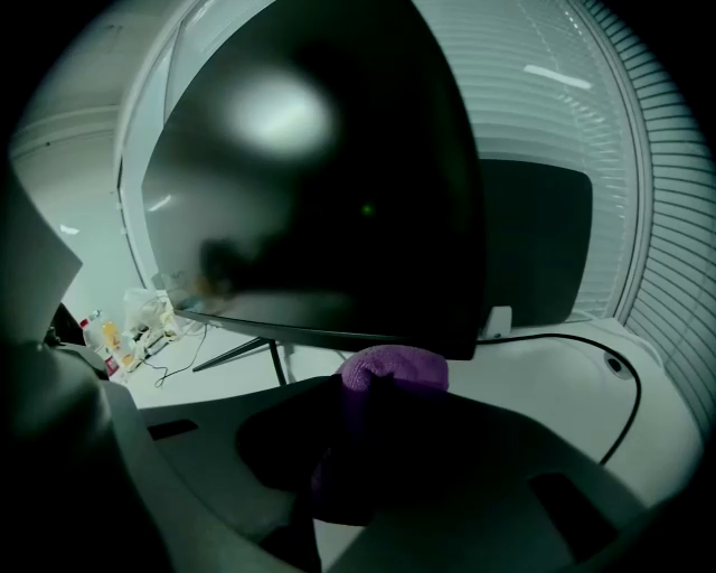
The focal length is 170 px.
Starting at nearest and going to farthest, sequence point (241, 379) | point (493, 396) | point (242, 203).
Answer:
point (242, 203) → point (493, 396) → point (241, 379)

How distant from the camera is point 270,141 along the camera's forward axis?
85 millimetres

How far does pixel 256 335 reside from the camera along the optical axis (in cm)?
16.0

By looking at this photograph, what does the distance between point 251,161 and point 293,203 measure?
2.13 inches

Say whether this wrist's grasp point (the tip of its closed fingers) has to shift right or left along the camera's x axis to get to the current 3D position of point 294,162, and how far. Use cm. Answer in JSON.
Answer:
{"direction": "left", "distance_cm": 3.2}

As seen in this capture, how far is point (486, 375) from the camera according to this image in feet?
0.577

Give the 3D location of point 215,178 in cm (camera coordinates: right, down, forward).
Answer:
(-13.1, -10.2, 11.1)

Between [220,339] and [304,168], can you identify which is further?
[220,339]

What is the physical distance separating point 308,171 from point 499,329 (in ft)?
0.983

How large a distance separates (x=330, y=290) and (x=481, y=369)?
0.731ft

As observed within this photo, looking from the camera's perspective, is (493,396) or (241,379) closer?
(493,396)

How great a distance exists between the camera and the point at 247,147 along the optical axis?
0.090 meters

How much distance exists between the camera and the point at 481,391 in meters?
0.162

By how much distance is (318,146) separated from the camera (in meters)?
0.079

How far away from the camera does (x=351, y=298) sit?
11.6cm

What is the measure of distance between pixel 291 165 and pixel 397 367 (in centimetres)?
14.6

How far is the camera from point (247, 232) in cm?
11.8

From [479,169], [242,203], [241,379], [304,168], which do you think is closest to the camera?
[479,169]

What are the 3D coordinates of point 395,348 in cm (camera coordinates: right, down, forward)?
(2.5, 3.9, 10.7)

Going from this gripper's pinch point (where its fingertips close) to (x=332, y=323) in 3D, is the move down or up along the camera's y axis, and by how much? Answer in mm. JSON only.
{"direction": "up", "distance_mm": 26}

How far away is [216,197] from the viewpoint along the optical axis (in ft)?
0.388

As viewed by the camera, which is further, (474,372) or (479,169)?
(474,372)

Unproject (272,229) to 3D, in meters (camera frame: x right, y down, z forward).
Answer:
(-0.061, -0.042, 0.110)

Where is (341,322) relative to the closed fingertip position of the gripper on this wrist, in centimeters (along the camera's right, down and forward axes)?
(-0.5, -2.8, 1.8)

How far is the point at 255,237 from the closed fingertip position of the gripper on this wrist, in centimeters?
11.9

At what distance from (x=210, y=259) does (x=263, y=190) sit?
0.115 metres

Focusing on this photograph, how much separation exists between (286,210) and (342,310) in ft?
0.258
